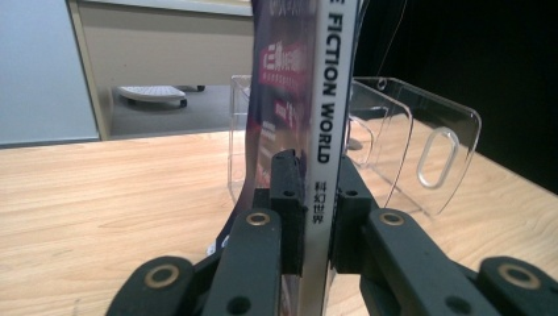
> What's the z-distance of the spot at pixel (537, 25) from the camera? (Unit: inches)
39.7 inches
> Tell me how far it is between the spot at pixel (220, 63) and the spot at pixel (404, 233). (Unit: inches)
60.8 inches
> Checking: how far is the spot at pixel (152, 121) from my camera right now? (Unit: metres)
1.747 metres
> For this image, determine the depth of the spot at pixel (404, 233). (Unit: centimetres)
6.7 centimetres
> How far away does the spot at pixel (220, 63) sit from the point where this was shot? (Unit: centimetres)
148.6 centimetres
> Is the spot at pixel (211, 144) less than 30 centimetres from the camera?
no
